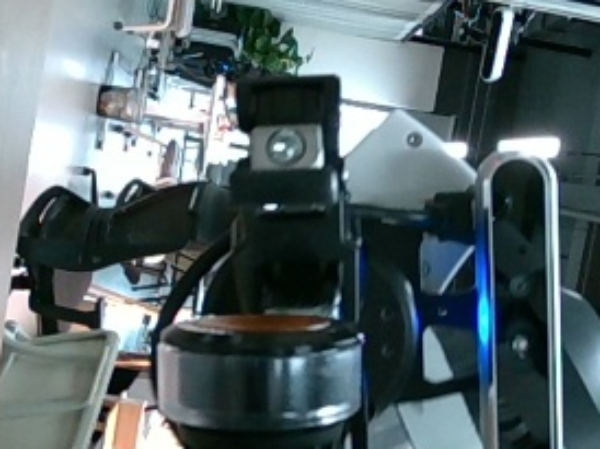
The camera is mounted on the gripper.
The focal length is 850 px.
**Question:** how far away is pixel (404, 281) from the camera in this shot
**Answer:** Approximately 31.4 centimetres.

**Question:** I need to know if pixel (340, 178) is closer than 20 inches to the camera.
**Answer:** Yes.

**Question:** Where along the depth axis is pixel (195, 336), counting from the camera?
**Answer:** Approximately 13.9 centimetres.

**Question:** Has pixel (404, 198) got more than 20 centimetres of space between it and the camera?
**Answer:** Yes.

